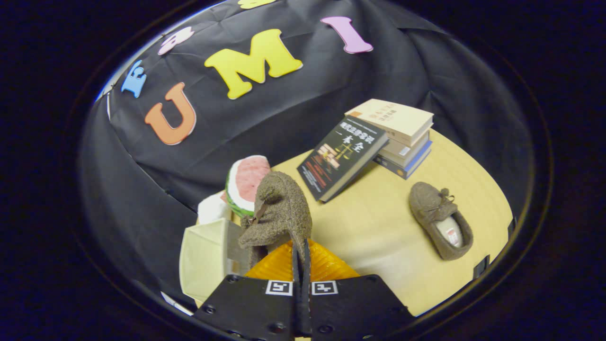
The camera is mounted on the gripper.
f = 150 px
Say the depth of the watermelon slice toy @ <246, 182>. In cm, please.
Approximately 43.5 centimetres.

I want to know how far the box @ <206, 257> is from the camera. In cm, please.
Approximately 31.3 centimetres.

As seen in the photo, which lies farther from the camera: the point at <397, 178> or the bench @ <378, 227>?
The point at <397, 178>.

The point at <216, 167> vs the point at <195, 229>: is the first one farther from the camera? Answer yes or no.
Yes.

